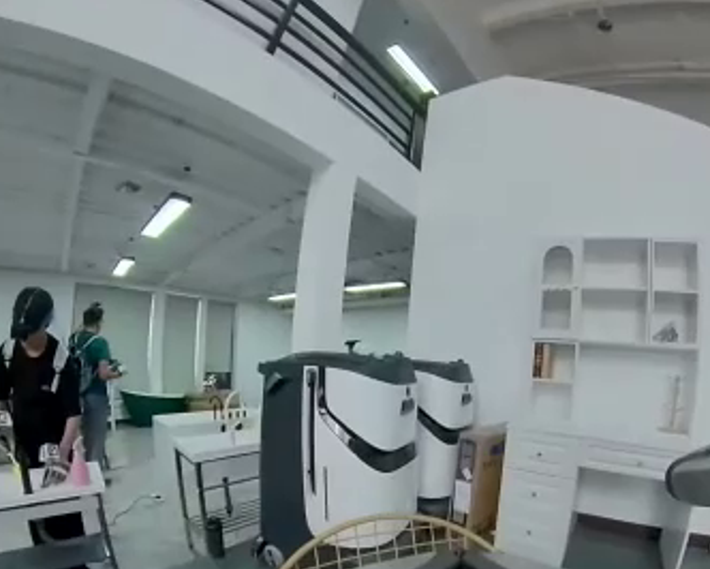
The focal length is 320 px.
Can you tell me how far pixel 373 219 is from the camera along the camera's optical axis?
141.87 inches

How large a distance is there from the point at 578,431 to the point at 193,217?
14.267 ft

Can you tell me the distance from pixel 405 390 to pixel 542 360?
94.7 centimetres

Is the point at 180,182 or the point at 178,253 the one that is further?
the point at 178,253

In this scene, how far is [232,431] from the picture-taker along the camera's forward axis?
1.965m

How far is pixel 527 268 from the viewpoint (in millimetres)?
2049

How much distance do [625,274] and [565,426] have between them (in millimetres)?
1060

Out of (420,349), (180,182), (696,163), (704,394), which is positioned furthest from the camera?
(180,182)

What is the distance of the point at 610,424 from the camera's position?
1381mm

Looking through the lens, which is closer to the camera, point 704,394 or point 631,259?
point 704,394

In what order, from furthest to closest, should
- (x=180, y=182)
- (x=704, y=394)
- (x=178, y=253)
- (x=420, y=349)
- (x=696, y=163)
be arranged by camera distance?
(x=178, y=253)
(x=180, y=182)
(x=420, y=349)
(x=696, y=163)
(x=704, y=394)

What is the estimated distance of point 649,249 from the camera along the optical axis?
4.569ft

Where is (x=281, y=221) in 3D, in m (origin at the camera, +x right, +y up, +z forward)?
(-0.776, 0.670, 3.640)

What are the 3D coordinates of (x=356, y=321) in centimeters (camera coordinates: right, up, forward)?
(0.8, -63.3, 568.3)

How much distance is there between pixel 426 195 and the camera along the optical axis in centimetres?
290.4

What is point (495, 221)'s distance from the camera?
2.331 metres

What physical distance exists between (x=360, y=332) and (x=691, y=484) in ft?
18.079

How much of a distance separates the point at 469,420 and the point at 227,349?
19.649 ft

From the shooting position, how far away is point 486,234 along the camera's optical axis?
235.7cm

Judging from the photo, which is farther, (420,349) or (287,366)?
(420,349)

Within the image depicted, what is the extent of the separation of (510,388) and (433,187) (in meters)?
1.859

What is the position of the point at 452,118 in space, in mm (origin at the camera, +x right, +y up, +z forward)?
(799, 1568, 2923)

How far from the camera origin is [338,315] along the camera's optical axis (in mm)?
2184
